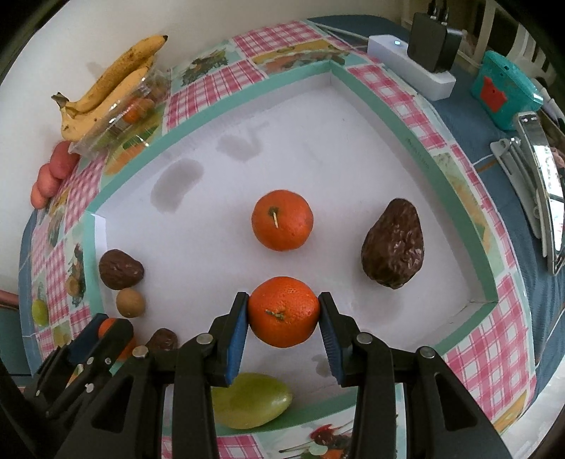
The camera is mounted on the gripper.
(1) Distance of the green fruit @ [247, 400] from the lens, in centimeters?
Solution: 9.1 cm.
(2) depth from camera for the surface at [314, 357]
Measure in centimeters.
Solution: 11.8 cm.
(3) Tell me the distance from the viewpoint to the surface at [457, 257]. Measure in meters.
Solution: 0.110 m.
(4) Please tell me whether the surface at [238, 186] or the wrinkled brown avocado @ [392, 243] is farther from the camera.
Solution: The surface at [238, 186].
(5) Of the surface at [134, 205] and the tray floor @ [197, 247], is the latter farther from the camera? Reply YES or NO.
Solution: NO.
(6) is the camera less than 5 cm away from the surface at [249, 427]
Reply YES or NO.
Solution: NO.
